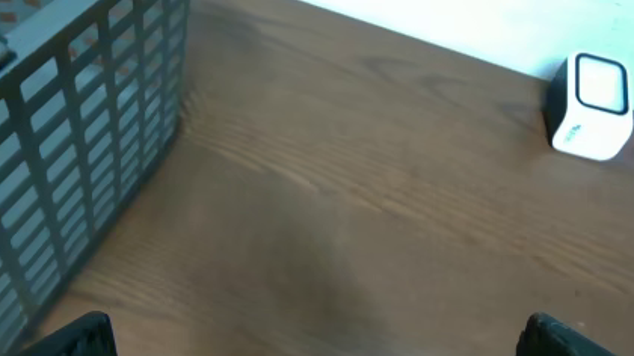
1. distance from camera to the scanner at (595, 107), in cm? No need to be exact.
60 centimeters
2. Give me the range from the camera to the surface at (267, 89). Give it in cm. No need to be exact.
62 centimeters
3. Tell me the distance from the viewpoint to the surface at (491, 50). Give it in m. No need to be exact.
0.73 meters
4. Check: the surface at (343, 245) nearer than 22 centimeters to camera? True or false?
false
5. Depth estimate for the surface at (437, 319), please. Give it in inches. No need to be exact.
18 inches
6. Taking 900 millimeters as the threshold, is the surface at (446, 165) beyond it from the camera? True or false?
false
